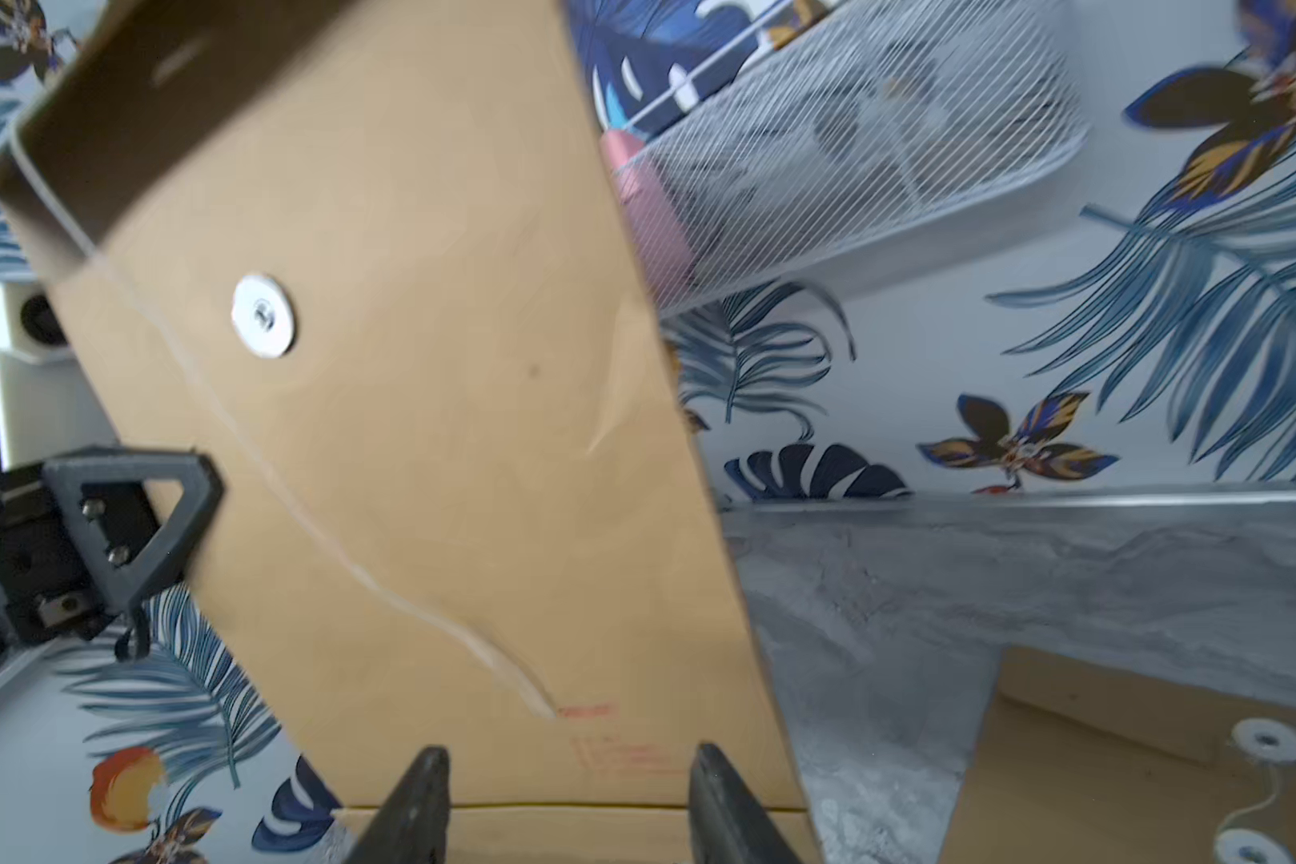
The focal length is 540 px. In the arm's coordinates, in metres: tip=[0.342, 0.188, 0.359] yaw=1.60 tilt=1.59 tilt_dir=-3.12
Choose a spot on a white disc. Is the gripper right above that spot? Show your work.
White disc: at (261, 308)
Where the gripper would land: below the picture
Offset right in the picture ≈ -0.059 m
Offset up in the picture ≈ 0.116 m
Picture right, in the arm's axes = (cos(yaw), sin(yaw)) = (cos(1.60), sin(1.60)) = (-0.029, 1.000)
Picture up, in the arm's axes = (-sin(yaw), cos(yaw)) = (-1.000, -0.029)
Move = offset right × picture right + offset up × picture up = -0.059 × (-0.029, 1.000) + 0.116 × (-1.000, -0.029) = (-0.114, -0.062) m
Goal = tip + move = (0.342, 0.188) + (-0.114, -0.062) = (0.228, 0.126) m
Length of the move = √((-0.114)² + (-0.062)²) = 0.130 m
Lined up (within 0.02 m)? 0.130 ≥ 0.02, so no
